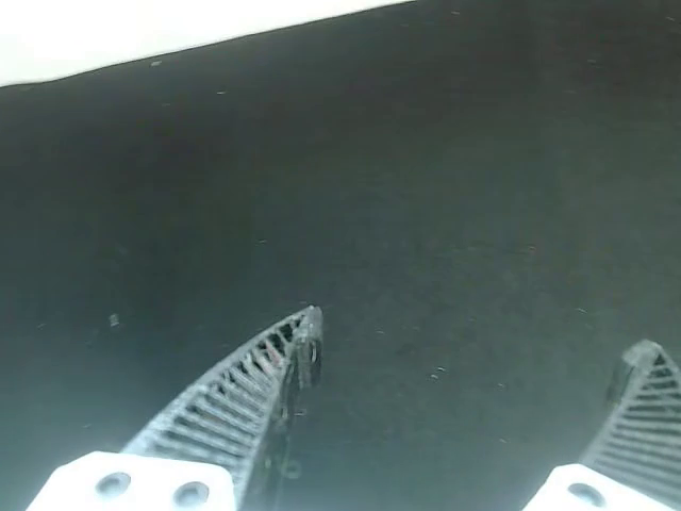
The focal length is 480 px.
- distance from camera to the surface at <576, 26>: 13.0 in
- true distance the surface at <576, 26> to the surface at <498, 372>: 9.5 in
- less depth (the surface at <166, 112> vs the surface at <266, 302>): The surface at <266, 302>
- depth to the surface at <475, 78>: 13.3 in
